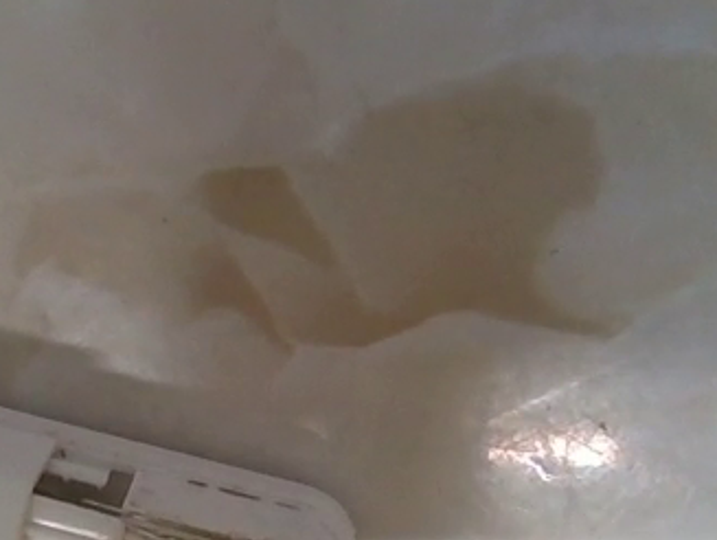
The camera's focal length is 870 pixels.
(1) Tell me how far into the scene the point at 522,58 sits, measured from the camera.
Solution: Roughly 8.5 cm from the viewpoint.
(2) how far away is the point at 209,238 from the camera in this shot
Solution: About 9.0 cm from the camera.
(3) In this picture, how far from the camera is the point at 422,231?
Solution: Maybe 9.0 cm.
(4) What distance separates the point at 360,521 from the point at 522,58?
Solution: My estimate is 5.5 cm.
(5) Depth of the point at 503,192 from the viewer?
Solution: 8.9 cm from the camera.
(6) Find the distance between the point at 349,150 and the camera.
Solution: About 8.7 cm.
(7) Measure the straight-line distance from the point at 349,150 to the point at 496,433.
Solution: Looks like 3.6 cm.
